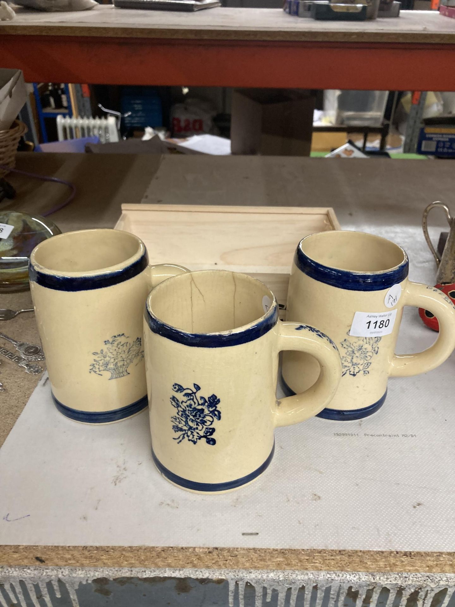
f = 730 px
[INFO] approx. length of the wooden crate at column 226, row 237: 29.6 cm.
